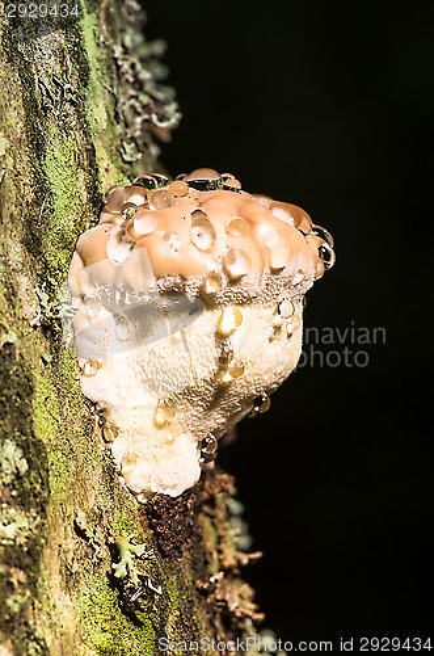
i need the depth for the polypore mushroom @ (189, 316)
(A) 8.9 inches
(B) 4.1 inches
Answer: A
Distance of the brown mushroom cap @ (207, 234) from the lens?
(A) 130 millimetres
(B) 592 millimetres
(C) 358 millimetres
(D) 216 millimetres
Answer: D
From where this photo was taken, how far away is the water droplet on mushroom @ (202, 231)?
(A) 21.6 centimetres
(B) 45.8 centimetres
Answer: A
